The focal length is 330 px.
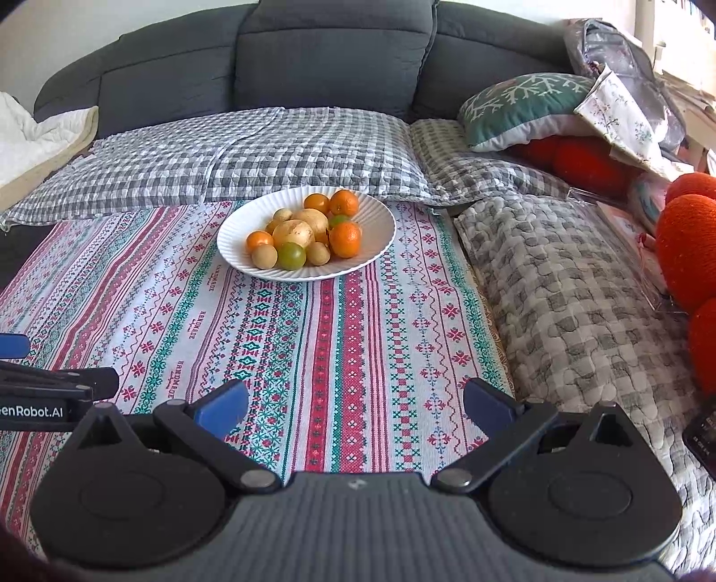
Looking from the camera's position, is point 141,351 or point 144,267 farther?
point 144,267

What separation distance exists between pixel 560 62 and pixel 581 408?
1012mm

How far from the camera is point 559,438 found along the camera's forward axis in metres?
0.073

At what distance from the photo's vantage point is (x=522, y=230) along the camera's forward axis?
35.7 centimetres

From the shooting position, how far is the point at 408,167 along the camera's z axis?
519mm

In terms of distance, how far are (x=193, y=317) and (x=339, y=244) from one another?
177mm

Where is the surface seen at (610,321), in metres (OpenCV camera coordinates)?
(0.234, 0.016, 0.240)

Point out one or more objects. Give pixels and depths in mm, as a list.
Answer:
- cloth (349, 349): 301 mm
- plate (242, 223): 406 mm
- grey checked quilt (582, 313): 256 mm

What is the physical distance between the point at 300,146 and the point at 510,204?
1.202ft

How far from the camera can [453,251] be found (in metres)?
0.414

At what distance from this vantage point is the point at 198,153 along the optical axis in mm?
517

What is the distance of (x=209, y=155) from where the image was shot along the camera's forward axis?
510 millimetres

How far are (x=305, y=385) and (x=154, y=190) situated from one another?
0.465 meters

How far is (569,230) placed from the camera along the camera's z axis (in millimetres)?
344

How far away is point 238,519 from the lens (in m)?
0.044

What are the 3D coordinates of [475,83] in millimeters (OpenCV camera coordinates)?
(339, -622, 746)

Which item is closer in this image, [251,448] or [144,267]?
[251,448]

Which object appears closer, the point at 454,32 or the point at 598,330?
the point at 598,330
